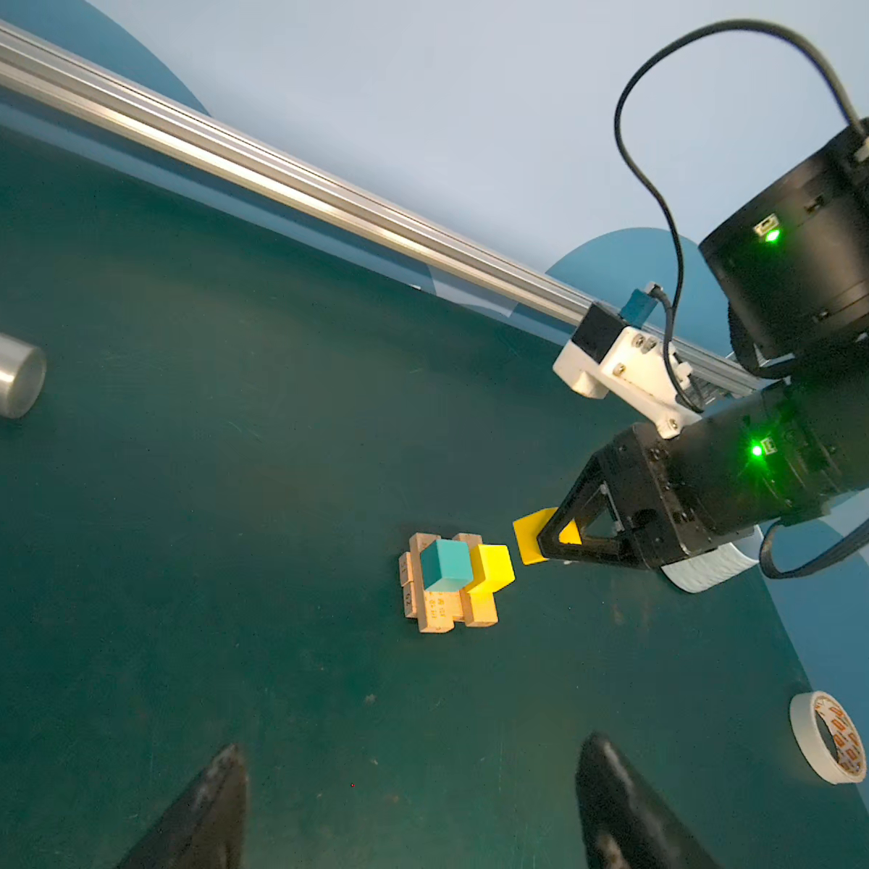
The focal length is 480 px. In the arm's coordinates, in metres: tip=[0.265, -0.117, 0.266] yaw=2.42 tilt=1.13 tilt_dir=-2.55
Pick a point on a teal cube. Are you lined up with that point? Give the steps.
Teal cube: at (446, 563)
Where the gripper would land, going straight down: (202, 811)
Offset right in the picture ≈ 0.134 m
Offset up in the picture ≈ 0.146 m
Picture right, in the arm's axes = (cos(yaw), sin(yaw)) = (cos(2.42), sin(2.42)) = (-0.751, 0.661)
Picture up, in the arm's axes = (-sin(yaw), cos(yaw)) = (-0.661, -0.751)
Move = offset right × picture right + offset up × picture up = 0.134 × (-0.751, 0.661) + 0.146 × (-0.661, -0.751) = (-0.197, -0.021) m
New position = tip + move = (0.265, -0.117) + (-0.197, -0.021) = (0.068, -0.138) m
Distance to move = √((-0.197)² + (-0.021)²) = 0.198 m
Lined up (within 0.02 m)? 0.198 ≥ 0.02, so no
